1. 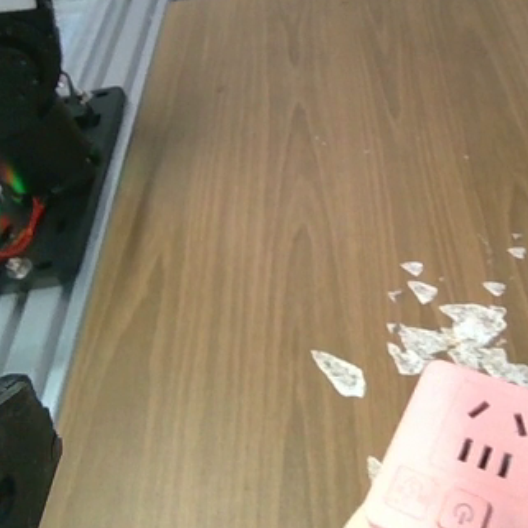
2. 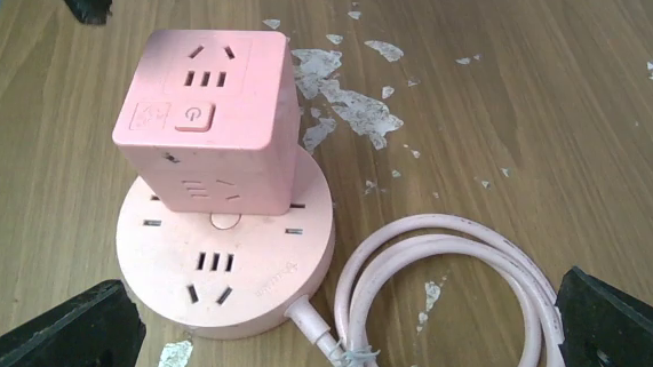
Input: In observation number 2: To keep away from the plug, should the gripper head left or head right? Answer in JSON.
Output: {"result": "right"}
